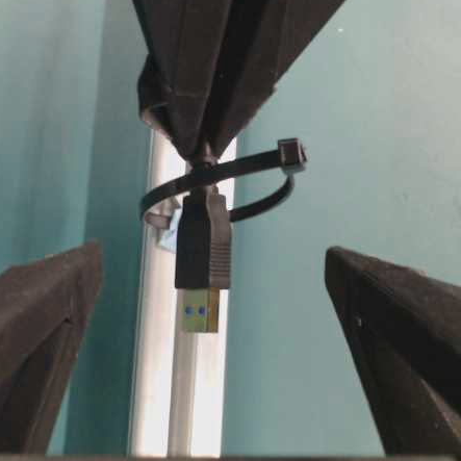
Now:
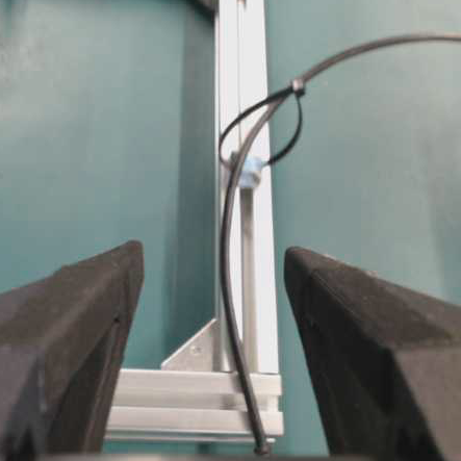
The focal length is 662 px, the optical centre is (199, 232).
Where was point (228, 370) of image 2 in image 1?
out of view
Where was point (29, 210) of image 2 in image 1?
out of view
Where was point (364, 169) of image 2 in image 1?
[384, 191]
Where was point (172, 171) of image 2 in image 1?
[76, 192]
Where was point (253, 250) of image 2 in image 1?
[192, 367]
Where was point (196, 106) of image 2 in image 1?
[124, 70]
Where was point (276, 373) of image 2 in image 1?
out of view
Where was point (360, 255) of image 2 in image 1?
hidden
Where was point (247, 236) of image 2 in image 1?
[184, 341]
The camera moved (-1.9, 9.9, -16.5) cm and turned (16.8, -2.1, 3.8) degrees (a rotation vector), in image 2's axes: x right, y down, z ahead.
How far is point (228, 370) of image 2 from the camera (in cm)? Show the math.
Same point in image 1: out of view, so can't triangulate
Depth: about 33.3 cm
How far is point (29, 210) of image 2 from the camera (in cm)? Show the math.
Same point in image 1: out of view, so can't triangulate
Depth: about 38.7 cm
